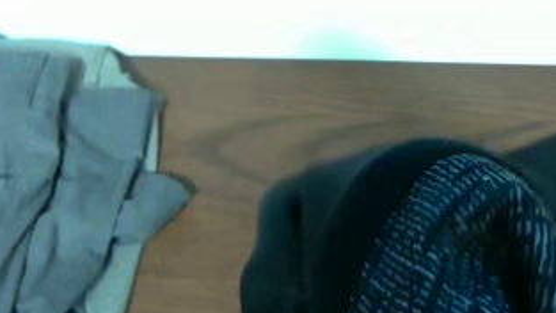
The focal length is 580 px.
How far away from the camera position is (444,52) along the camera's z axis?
1.646 ft

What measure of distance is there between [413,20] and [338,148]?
0.126 metres

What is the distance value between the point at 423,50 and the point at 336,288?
0.453 meters

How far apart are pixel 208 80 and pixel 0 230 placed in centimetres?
20.3

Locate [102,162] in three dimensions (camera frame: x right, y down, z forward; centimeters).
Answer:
(-12.8, 0.4, 45.5)

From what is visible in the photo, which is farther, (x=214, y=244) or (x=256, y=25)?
(x=256, y=25)

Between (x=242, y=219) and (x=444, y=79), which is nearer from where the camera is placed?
(x=242, y=219)

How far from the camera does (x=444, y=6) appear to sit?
1.498 ft

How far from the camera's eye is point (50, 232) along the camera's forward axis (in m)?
0.417

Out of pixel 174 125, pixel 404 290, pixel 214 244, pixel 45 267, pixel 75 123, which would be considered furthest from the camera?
pixel 174 125

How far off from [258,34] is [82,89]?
149mm

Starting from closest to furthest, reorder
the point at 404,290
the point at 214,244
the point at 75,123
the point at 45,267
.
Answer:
the point at 404,290
the point at 45,267
the point at 214,244
the point at 75,123

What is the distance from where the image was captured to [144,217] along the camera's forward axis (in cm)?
43.4

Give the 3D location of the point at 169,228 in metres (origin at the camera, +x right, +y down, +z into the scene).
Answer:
(-0.078, 0.053, 0.454)

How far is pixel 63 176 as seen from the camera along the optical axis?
44.9 cm

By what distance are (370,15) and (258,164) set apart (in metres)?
0.155

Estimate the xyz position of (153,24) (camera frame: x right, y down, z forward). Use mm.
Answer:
(-106, -116, 517)

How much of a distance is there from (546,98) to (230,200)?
0.931 feet

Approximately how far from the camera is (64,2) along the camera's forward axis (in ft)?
1.666

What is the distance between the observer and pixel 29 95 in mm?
455

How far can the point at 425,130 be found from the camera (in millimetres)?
473

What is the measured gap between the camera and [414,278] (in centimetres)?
7.8
